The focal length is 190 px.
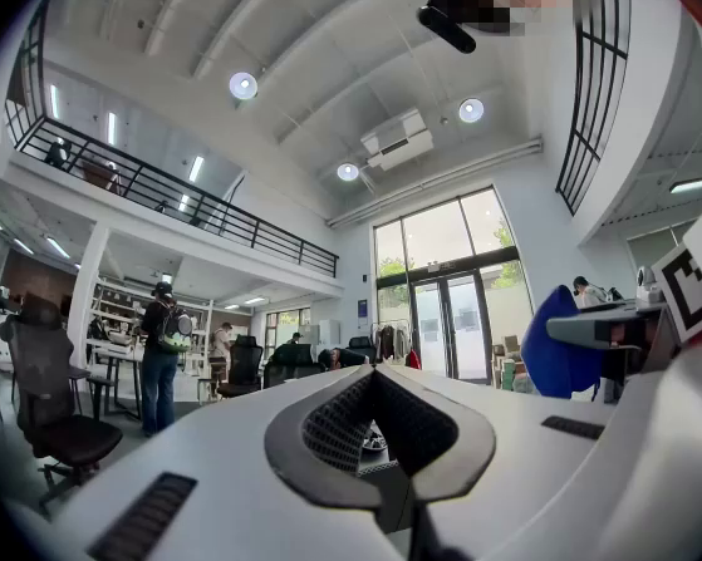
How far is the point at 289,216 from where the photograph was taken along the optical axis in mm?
5248

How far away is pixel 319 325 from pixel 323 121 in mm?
5701

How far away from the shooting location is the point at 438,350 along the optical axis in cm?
408.1

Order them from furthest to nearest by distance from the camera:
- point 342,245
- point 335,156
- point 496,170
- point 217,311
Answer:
point 217,311
point 342,245
point 335,156
point 496,170

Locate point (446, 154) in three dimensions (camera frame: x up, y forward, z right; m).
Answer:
(3.555, 4.317, 2.617)

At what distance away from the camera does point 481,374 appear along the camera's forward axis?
335.1 centimetres

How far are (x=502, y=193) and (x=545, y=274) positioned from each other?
218.4 centimetres

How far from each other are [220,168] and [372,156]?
431.3cm

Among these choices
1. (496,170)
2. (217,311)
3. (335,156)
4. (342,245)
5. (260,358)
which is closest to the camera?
(260,358)

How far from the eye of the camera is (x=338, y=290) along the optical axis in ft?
19.07

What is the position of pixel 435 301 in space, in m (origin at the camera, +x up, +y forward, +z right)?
(-0.544, 4.390, 2.058)

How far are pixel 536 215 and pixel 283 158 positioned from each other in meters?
6.85

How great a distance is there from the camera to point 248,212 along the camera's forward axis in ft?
13.34

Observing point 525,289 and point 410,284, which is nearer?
point 525,289

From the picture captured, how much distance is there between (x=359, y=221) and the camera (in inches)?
242.18

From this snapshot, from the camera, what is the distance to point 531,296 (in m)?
2.83

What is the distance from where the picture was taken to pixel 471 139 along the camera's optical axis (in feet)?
12.78

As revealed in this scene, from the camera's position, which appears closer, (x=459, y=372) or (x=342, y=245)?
(x=459, y=372)

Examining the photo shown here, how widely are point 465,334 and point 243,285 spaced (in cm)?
591.4

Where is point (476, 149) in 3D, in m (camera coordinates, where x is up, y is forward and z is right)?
(3.509, 3.780, 3.278)

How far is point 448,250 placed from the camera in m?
4.36

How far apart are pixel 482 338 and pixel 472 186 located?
381.1 cm

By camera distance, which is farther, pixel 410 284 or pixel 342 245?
pixel 342 245
